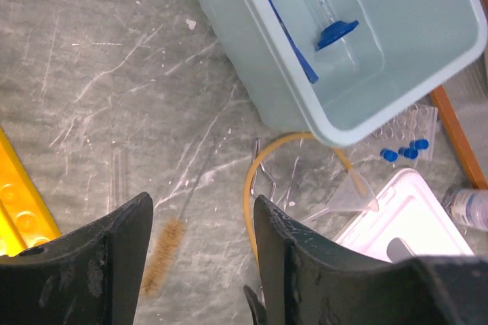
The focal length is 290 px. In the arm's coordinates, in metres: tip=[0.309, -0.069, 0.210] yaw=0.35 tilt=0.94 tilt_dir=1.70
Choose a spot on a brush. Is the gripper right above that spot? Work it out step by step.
Brush: pixel (166, 245)
Going straight down, the gripper lands at: (160, 181)
Error right in the image ~ 0.006 m
Error up in the image ~ -0.070 m
Image right, in the arm's axes = (cos(yaw), sin(yaw)) = (cos(0.35), sin(0.35)) = (0.939, 0.343)
Image up, in the arm's axes = (-sin(yaw), cos(yaw)) = (-0.343, 0.939)
Move = error right * image right + error up * image up = 0.006 * (0.939, 0.343) + (-0.070) * (-0.343, 0.939) = (0.030, -0.064) m
Goal = tip + move = (0.309, -0.069) + (0.030, -0.064) = (0.339, -0.133) m
Length of the move = sqrt(0.030**2 + (-0.064)**2) = 0.071 m
Lined up (within 0.02 m)? 0.071 >= 0.02, so no
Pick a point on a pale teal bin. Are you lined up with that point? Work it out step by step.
Pale teal bin: pixel (417, 38)
Going straight down, the gripper lands at: (160, 181)
Error right in the image ~ 0.271 m
Error up in the image ~ 0.163 m
Image right, in the arm's axes = (cos(yaw), sin(yaw)) = (cos(0.35), sin(0.35)) = (0.939, 0.343)
Image up, in the arm's axes = (-sin(yaw), cos(yaw)) = (-0.343, 0.939)
Move = error right * image right + error up * image up = 0.271 * (0.939, 0.343) + 0.163 * (-0.343, 0.939) = (0.199, 0.246) m
Goal = tip + move = (0.309, -0.069) + (0.199, 0.246) = (0.508, 0.177) m
Length of the move = sqrt(0.199**2 + 0.246**2) = 0.316 m
Lined up (within 0.02 m)? 0.316 >= 0.02, so no
